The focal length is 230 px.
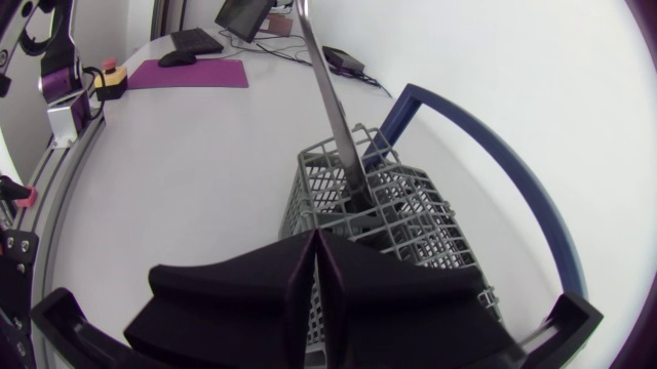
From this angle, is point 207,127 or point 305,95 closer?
point 207,127

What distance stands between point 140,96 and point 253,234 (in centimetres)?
43.6

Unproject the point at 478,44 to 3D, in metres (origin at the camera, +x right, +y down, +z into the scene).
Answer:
(0.487, -0.392, 0.508)

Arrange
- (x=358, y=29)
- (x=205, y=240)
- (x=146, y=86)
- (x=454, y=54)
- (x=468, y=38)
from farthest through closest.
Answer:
1. (x=358, y=29)
2. (x=454, y=54)
3. (x=468, y=38)
4. (x=146, y=86)
5. (x=205, y=240)

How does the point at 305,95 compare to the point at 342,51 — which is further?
the point at 342,51

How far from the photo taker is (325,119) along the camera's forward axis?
1.766 feet

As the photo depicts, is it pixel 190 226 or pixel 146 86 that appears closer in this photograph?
pixel 190 226

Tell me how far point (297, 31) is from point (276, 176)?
1.918m

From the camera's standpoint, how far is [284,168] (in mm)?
368

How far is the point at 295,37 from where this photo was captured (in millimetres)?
1343

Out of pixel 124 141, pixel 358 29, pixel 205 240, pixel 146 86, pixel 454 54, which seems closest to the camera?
pixel 205 240

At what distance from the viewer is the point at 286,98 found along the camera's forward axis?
22.27 inches

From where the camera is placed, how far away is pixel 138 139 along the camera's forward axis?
30.6 centimetres

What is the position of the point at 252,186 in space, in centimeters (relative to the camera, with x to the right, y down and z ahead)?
(-9.4, 1.9, 31.9)

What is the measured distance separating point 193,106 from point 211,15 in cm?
398.9

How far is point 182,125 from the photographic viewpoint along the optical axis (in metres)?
0.369

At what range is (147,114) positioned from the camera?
36.1 centimetres

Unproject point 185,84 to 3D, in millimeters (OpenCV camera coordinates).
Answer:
(-332, -219, 481)

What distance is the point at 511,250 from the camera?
382mm

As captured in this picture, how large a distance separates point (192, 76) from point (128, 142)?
12.30 inches

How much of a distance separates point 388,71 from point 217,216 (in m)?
0.887

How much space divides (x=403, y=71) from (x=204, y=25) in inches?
155.70

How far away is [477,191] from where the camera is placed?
1.730 ft
